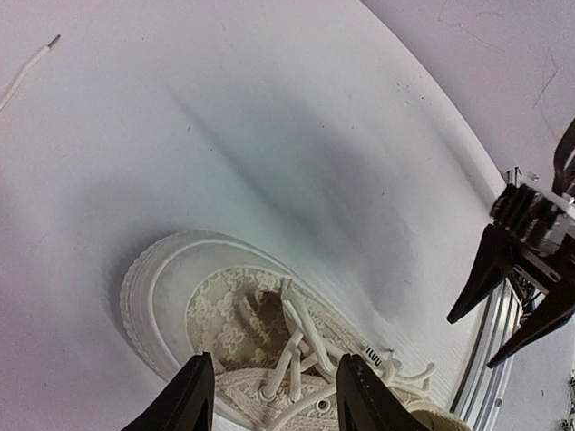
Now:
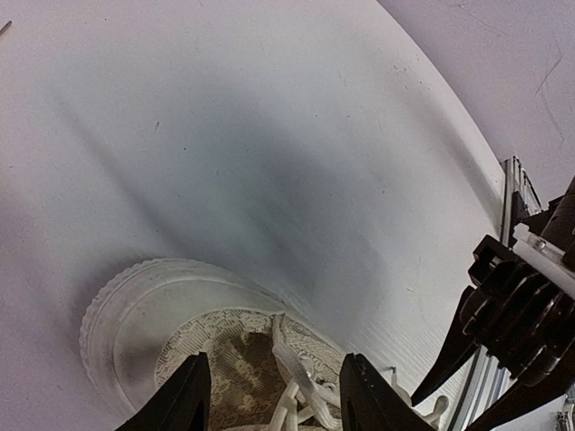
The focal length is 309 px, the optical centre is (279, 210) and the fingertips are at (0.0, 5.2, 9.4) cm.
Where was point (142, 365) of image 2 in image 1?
[175, 306]
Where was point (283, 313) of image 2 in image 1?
[291, 278]
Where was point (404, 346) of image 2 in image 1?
[402, 332]
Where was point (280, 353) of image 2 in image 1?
[288, 308]
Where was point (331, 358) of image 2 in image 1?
[331, 320]
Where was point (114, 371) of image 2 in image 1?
[151, 311]
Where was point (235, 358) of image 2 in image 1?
[249, 315]
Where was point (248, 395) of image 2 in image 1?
[259, 348]
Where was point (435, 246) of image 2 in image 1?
[433, 245]
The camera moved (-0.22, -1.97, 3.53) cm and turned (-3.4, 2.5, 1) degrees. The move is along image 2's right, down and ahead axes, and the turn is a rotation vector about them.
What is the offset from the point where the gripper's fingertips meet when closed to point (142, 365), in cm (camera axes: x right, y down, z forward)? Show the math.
Same point in image 1: (175, 306)
Lens distortion: too large to triangulate
Estimated depth: about 9.5 cm
Right of the camera: about -5.0 cm
Down from the camera: about 5.6 cm
From the fingertips = (right, down, depth) - fingertips = (-5.0, 5.6, 9.5) - (0.0, 5.2, 9.4) = (-5.0, 0.4, 0.1) cm
Would closing now pinch that exact spot? maybe
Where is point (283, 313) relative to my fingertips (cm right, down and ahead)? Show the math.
Same point in image 1: (291, 278)
Lens distortion: small
Corrected for the turn = (291, 278) rotated by (3.4, -2.5, -1) degrees = (278, 259)
Shift in y = 259 - 313 = -54 px
Pixels from centre = 259 - 210 = 49 px
Depth = (focal length * move down - pixels from centre * move ahead) / shift = (309 * (-1.97) - 49 * 3.53) / (-54) = (-608.73 - 172.97) / (-54) = -781.7 / (-54) = 14.5 cm
Right of the camera: about 0.2 cm
Down from the camera: about 5.0 cm
From the fingertips = (right, down, depth) - fingertips = (0.2, 5.0, 14.5) - (0.0, 5.2, 9.4) = (0.2, -0.2, 5.1) cm
Would closing now pinch that exact spot? no
